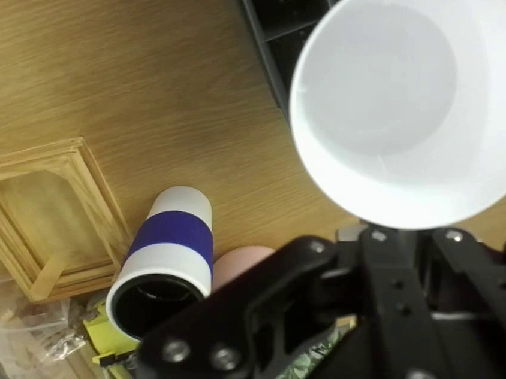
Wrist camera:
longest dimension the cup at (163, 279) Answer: Approximately 16.6 centimeters
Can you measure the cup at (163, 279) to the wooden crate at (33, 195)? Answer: Approximately 23.3 centimeters
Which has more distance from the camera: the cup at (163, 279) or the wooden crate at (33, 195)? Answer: The wooden crate
